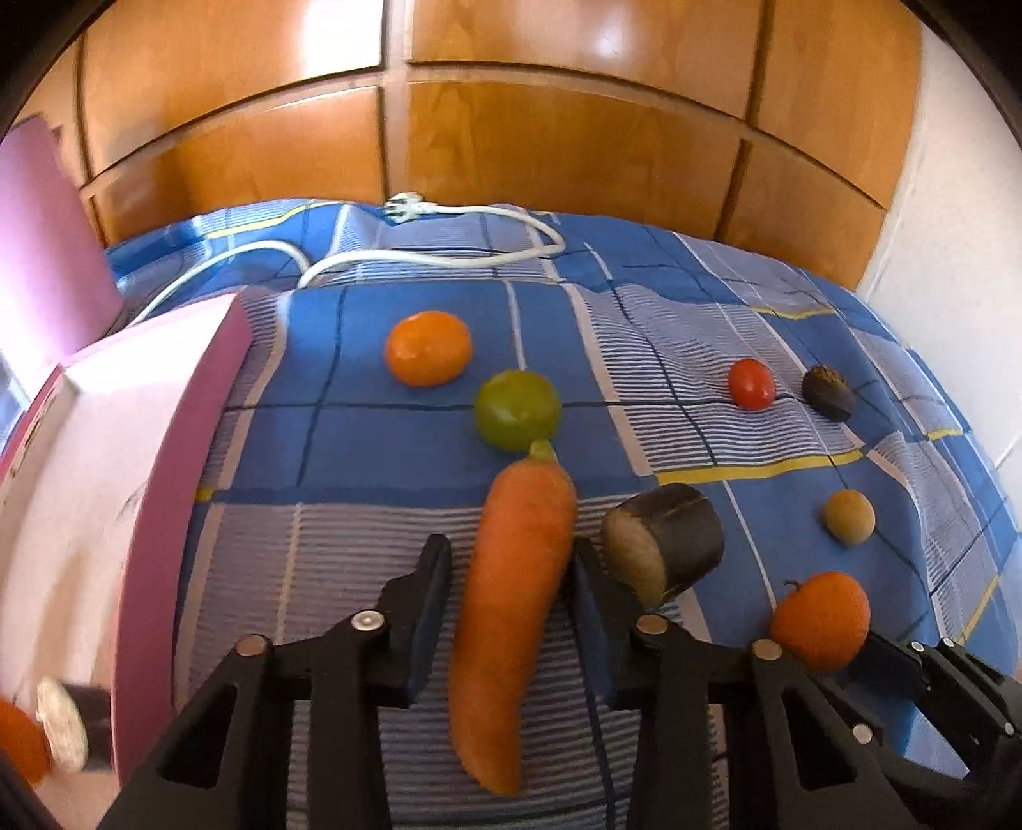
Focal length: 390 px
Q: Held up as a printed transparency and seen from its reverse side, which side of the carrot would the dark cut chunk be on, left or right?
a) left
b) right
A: a
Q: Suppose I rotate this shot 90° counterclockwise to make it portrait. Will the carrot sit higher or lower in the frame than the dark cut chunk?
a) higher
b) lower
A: b
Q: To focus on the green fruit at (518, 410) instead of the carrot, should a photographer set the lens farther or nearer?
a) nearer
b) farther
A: b
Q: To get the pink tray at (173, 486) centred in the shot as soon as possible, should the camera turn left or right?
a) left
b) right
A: a
